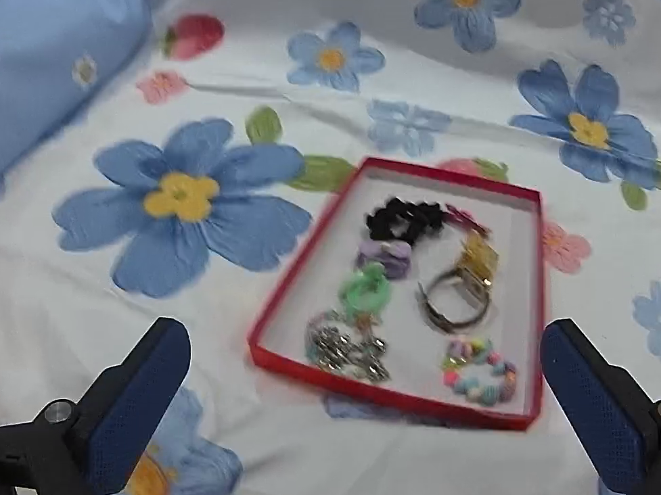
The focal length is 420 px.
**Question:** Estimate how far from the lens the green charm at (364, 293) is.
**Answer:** ~0.348 m.

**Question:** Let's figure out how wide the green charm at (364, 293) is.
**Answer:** ~0.046 m.

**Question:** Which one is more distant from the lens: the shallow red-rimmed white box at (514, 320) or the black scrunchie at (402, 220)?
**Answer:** The black scrunchie.

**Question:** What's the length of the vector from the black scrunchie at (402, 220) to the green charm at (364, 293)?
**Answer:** ~0.104 m.

